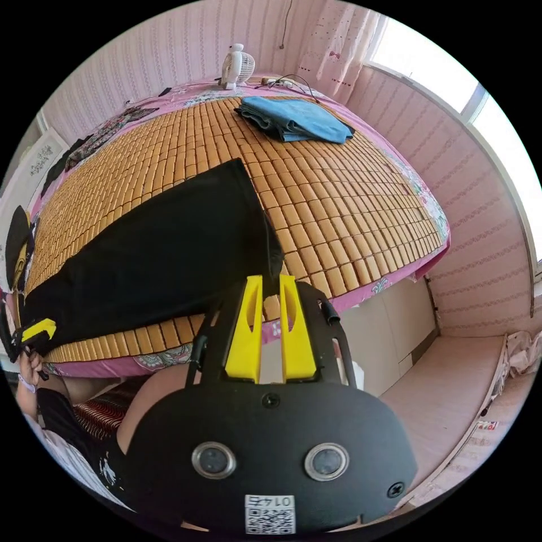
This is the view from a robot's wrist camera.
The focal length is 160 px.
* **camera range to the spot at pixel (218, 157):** 26.1 cm.
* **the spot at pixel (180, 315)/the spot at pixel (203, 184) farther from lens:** The spot at pixel (203, 184).
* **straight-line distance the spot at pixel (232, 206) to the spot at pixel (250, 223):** 4.1 cm.
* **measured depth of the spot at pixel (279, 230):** 22.6 cm.
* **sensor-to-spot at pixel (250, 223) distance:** 21.1 cm.
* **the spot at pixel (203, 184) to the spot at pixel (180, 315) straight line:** 20.4 cm.
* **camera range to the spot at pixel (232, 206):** 21.4 cm.
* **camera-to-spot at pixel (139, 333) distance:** 17.0 cm.
